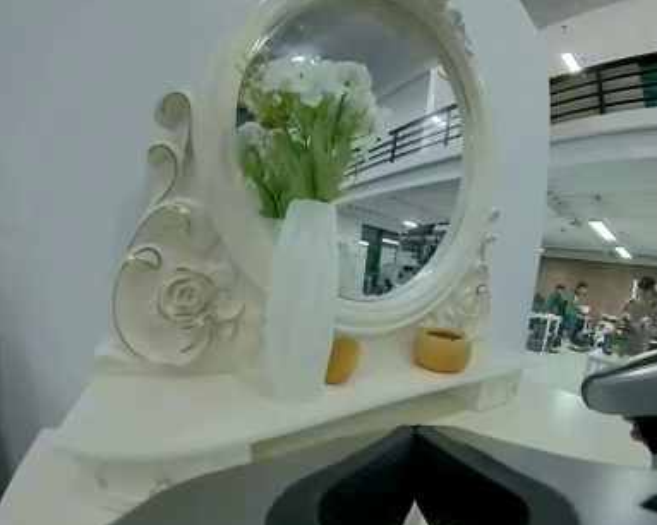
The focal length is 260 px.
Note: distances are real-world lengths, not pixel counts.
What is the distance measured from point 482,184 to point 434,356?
38.6cm

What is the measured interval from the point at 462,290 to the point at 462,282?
0.061ft

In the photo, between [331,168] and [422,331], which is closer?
[331,168]

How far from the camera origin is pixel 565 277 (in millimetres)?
3947

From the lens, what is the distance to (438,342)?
354mm

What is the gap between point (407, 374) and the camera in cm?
34.4

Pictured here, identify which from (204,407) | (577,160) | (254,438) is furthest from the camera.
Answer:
(577,160)

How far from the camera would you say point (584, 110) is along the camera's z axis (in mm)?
1798

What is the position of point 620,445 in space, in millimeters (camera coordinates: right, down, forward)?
(489, 319, 191)

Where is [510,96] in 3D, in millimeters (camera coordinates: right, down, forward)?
(449, -477, 536)

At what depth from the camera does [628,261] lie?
111.97 inches

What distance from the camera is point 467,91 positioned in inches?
18.27

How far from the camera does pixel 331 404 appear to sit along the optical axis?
26.4cm

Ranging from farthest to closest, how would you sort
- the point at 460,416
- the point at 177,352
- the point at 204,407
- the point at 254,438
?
the point at 460,416
the point at 177,352
the point at 204,407
the point at 254,438

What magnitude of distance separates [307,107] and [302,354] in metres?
0.235

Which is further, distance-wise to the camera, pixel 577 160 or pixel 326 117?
pixel 577 160

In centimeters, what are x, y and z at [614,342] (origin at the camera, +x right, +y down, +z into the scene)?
(269.2, 70.7, 140.9)

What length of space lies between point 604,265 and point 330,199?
6160mm

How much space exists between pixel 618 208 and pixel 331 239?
4.945 metres

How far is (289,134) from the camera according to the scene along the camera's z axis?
246 mm

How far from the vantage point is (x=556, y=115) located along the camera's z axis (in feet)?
6.881

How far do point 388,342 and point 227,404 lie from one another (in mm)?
256

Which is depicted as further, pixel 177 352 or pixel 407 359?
pixel 407 359
